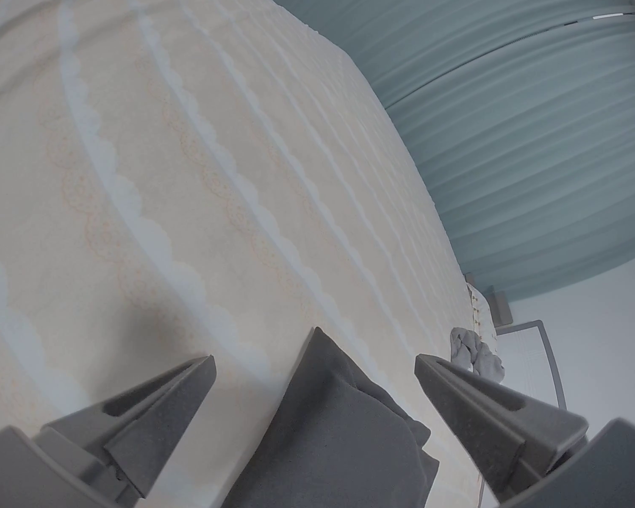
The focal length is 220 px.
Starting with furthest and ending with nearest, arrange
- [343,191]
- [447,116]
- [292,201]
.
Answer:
1. [447,116]
2. [343,191]
3. [292,201]

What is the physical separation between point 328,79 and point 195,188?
0.444 meters

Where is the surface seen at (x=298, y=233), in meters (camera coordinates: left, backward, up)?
(0.016, -0.179, 0.017)

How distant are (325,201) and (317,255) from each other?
0.224 feet

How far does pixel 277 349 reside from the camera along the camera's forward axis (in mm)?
131

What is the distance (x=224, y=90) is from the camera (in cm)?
16.0

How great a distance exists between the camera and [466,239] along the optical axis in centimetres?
132.2

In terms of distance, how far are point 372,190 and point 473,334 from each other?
20.32 inches

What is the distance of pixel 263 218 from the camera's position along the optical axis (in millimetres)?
156

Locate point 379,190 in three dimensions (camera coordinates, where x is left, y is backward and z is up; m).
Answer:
(-0.108, -0.367, 0.110)

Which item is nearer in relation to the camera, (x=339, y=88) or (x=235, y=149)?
(x=235, y=149)

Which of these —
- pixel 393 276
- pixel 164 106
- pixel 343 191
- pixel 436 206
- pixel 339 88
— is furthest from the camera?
pixel 436 206

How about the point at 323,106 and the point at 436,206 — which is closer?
the point at 323,106

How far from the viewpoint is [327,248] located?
201 millimetres

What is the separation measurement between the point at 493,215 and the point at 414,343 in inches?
53.74

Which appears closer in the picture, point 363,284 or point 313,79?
point 363,284

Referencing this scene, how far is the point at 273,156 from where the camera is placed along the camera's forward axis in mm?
184

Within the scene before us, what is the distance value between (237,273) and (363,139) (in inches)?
15.66

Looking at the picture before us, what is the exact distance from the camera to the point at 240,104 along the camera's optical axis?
0.171 metres

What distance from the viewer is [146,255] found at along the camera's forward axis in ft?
0.298

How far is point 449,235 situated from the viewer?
1.366m

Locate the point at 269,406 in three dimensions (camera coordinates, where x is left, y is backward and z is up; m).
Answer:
(0.028, -0.112, -0.091)

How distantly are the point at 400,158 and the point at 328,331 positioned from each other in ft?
2.342
